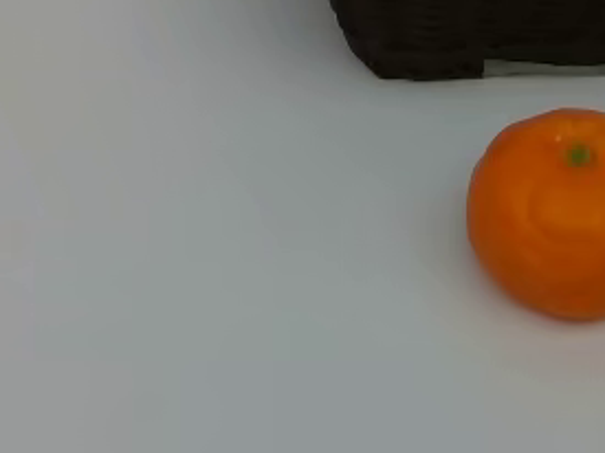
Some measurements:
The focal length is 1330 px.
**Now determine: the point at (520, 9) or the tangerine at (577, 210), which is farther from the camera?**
The point at (520, 9)

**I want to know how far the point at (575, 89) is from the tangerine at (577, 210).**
10.6 centimetres

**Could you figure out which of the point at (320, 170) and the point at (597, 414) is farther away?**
The point at (320, 170)

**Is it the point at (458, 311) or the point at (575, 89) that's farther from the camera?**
The point at (575, 89)

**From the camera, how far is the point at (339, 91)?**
50.5 centimetres

